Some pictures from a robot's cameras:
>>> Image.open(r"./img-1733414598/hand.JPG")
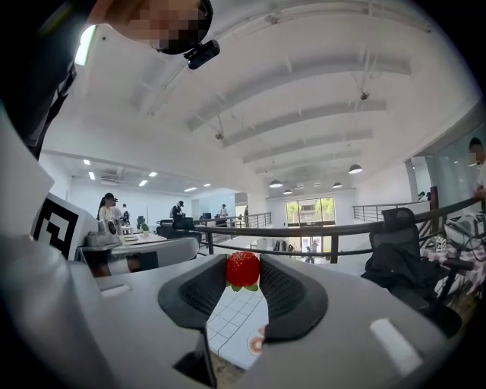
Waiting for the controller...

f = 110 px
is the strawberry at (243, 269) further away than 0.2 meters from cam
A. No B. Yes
A
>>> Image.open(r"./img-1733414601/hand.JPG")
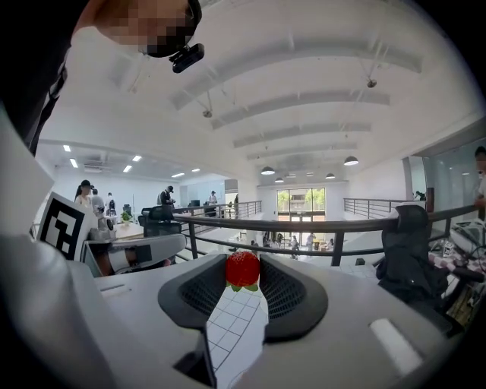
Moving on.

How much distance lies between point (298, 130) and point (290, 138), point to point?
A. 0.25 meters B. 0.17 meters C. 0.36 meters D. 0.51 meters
D
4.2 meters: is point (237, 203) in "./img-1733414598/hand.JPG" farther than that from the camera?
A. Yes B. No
A
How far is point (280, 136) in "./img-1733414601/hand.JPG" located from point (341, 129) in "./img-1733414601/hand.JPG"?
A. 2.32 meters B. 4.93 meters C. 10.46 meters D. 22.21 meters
A
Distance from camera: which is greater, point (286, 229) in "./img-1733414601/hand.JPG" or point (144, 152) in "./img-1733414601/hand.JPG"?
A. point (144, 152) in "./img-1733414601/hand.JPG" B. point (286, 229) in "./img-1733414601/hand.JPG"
A
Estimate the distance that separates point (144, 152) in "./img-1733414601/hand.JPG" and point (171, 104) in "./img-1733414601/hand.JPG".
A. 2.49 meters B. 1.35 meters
B
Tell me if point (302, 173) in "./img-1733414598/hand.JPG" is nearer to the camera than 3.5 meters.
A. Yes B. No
B
